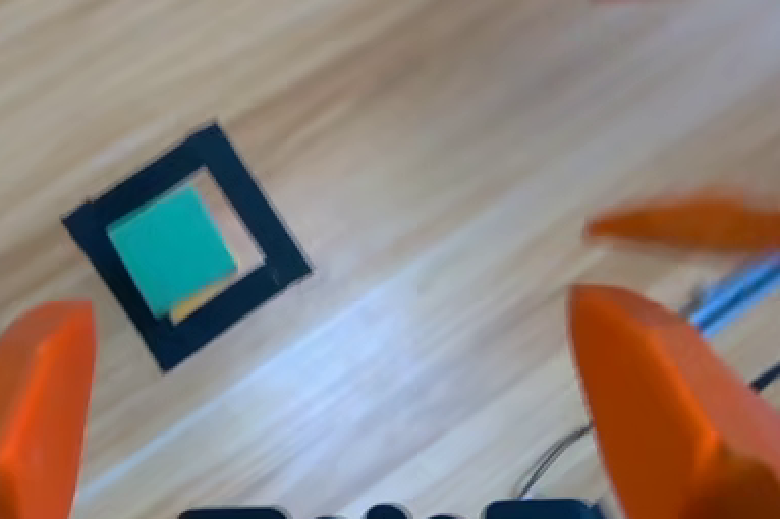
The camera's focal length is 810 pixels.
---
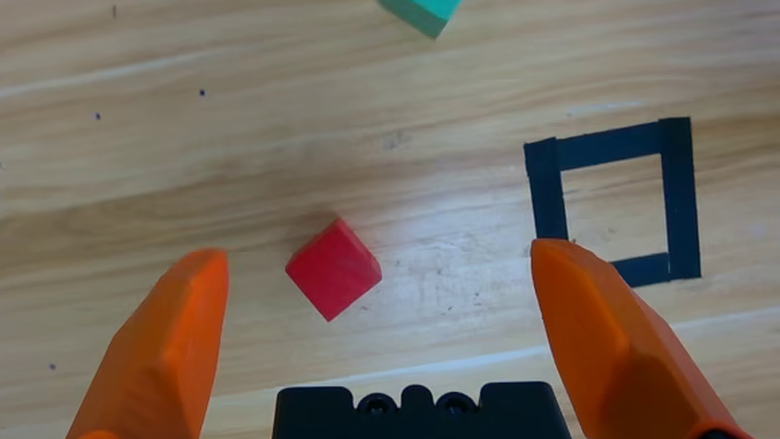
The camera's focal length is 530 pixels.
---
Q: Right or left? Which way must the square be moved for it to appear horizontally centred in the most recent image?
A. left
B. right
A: A
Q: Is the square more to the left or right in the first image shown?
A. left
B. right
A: A
